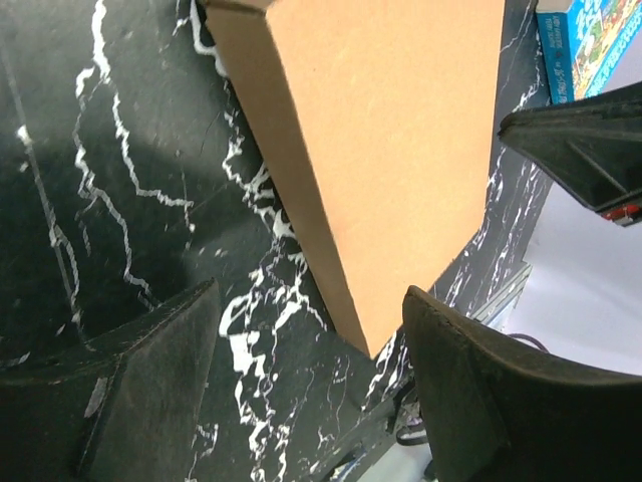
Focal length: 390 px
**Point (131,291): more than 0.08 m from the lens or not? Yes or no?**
Yes.

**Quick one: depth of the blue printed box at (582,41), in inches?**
Around 12 in.

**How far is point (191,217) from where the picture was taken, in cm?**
It's about 14 cm away.

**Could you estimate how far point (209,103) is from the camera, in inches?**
Around 5 in.

